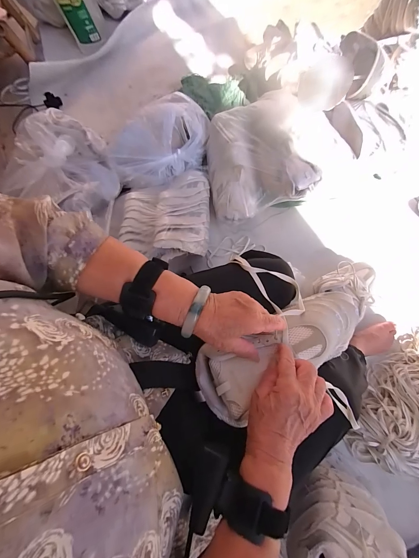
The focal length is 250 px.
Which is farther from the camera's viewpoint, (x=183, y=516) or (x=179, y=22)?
(x=179, y=22)

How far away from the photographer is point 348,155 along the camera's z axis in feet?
2.633

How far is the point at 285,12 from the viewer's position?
1323 millimetres

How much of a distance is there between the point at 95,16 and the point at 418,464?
2.257m

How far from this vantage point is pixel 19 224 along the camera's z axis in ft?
0.834

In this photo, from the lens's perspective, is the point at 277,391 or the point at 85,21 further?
the point at 85,21

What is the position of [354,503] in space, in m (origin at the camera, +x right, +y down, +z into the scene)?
(0.267, 0.408, 0.434)

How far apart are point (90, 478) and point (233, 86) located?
1.283 metres

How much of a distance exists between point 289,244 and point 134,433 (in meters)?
0.789

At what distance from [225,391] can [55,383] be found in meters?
0.210

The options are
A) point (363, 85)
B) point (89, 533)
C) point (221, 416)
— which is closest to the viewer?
point (89, 533)

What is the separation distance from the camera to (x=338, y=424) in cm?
35.5

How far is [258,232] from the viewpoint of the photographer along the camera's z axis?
89.7 cm

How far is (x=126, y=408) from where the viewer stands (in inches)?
8.12

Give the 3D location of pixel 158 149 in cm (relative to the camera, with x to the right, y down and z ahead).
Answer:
(-14.6, -40.3, 81.0)

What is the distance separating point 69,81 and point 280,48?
3.154ft

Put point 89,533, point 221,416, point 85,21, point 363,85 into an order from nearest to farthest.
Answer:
point 89,533, point 221,416, point 363,85, point 85,21

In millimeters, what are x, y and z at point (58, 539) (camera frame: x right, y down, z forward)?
(-82, 145, 149)

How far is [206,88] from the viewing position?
1.056 m

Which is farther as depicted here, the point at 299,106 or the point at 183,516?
the point at 299,106

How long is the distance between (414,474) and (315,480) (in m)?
0.330

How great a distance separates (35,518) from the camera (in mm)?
144

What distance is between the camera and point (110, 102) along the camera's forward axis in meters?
1.253
